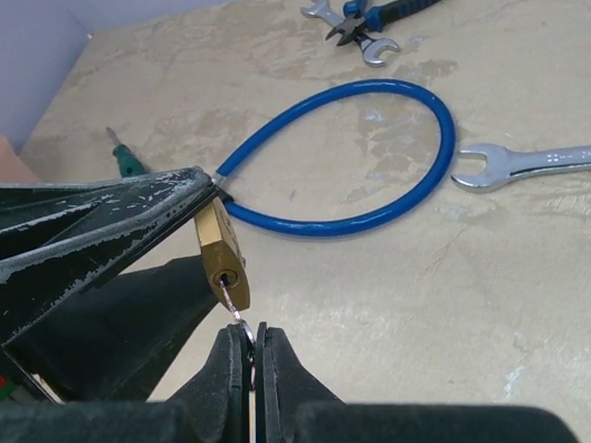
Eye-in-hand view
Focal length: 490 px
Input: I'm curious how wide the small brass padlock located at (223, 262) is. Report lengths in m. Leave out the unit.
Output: 0.012
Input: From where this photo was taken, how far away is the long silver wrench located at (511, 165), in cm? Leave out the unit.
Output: 36.5
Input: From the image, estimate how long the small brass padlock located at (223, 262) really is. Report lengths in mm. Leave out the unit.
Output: 38
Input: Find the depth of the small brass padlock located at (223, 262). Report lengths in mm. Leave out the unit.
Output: 156
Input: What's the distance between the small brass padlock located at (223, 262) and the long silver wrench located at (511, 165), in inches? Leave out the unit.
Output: 11.7
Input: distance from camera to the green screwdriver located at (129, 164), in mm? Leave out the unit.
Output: 540
